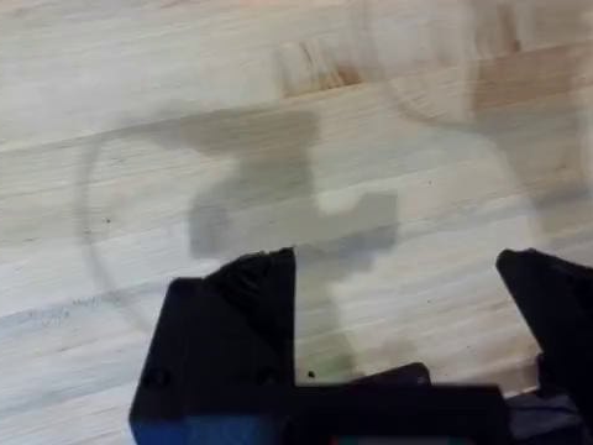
(1) Is it point column 111, row 121 or point column 582, row 184 that's closer to the camera?
Solution: Point column 111, row 121 sits closer.
(2) What's farther from the viewpoint: point column 95, row 129 or point column 573, row 256?
Solution: My answer is point column 573, row 256.
(3) Point column 61, row 167 to point column 95, row 129, how far?
Solution: Looks like 1.8 inches.
(4) Determine the distance from point column 573, row 256 to point column 466, row 213.
Solution: About 5.4 inches apart.
(5) At what distance from the camera does point column 268, row 172 appear?
Solution: Maybe 16.4 inches.
(6) Would you say point column 61, row 167 lies more than 8 inches from where the camera is? Yes or no?
Solution: yes
(7) How far off is point column 466, row 213 from whoever took this picture?
Solution: About 17.9 inches from the camera.
